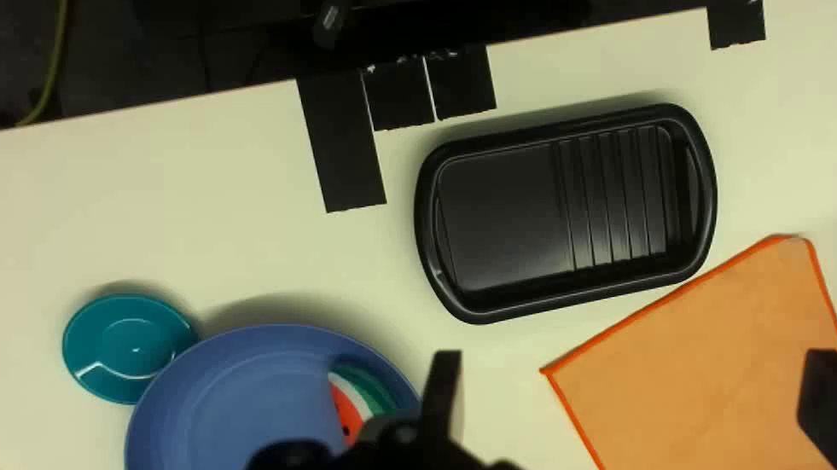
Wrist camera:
Prompt: Turning the camera which way, right or left, would fail to move the black plate at (567, 205) toward the centre of the frame?
Response: left

Prompt: Looking at this photo's reflection in a mirror, which side of the picture is the large blue plate at (237, 397) on, right or left?
Response: right

Prompt: If this photo were cropped to just its right half, would most of the large blue plate at (237, 397) survive the crop?
Response: no

